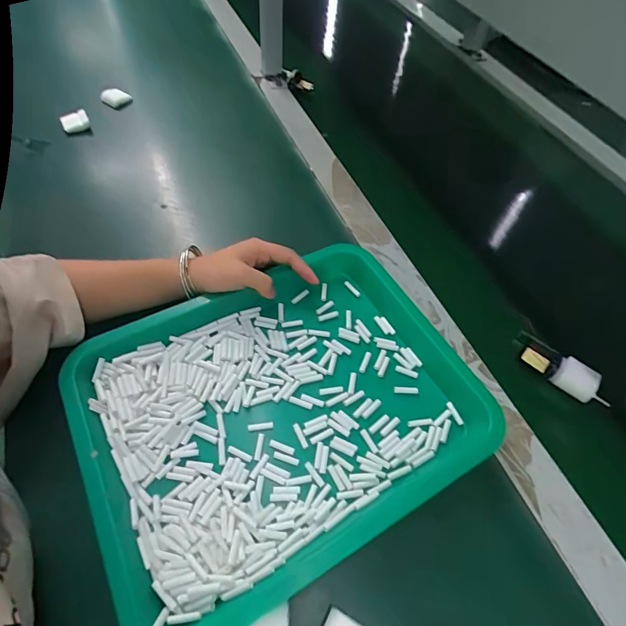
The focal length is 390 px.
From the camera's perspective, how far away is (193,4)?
0.804 m

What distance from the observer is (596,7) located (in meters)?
0.261

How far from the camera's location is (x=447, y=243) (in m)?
1.569

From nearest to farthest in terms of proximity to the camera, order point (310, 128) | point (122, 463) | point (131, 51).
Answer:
1. point (122, 463)
2. point (310, 128)
3. point (131, 51)

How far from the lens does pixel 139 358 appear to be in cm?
36.6

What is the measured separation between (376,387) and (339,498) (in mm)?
107

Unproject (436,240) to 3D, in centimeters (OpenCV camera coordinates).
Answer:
(51.2, -30.0, 162.9)

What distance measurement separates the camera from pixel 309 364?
0.386 meters

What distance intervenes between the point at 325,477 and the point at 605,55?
434 mm

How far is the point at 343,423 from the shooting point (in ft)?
1.174

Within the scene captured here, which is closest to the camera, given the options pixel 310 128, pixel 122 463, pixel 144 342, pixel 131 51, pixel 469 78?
pixel 122 463

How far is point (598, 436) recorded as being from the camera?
1.296 ft

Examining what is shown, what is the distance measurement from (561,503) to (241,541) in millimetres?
273

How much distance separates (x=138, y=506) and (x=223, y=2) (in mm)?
932

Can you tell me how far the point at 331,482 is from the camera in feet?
1.081

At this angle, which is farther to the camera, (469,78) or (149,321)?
(469,78)

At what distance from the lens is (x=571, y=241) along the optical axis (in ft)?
3.966

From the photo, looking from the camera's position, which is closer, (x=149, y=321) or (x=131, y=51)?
(x=149, y=321)

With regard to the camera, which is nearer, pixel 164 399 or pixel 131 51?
pixel 164 399

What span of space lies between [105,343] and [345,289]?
0.822ft

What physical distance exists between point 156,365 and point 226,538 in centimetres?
16.4

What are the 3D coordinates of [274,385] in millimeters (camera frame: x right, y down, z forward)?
(-36, 69, 372)

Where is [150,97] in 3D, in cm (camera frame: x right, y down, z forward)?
(-42.3, -56.1, 102.0)
